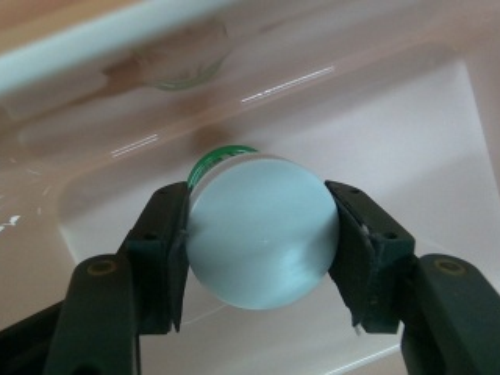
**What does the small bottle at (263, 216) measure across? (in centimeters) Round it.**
4 centimeters.

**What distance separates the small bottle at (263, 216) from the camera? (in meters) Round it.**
0.09 meters.

